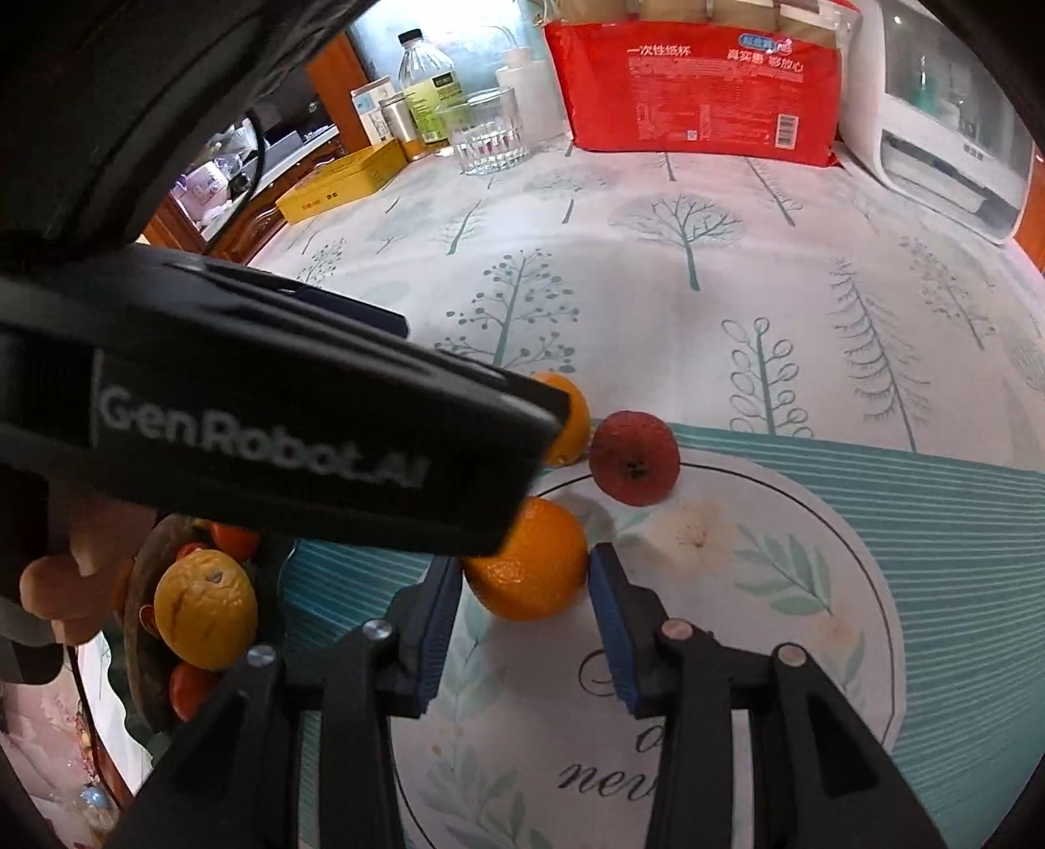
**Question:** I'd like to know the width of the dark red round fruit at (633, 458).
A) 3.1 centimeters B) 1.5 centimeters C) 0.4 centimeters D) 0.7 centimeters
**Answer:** A

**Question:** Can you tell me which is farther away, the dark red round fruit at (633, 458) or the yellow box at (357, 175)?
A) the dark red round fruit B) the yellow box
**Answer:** B

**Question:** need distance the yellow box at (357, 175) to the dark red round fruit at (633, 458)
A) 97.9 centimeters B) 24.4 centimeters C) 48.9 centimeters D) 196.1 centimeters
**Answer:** C

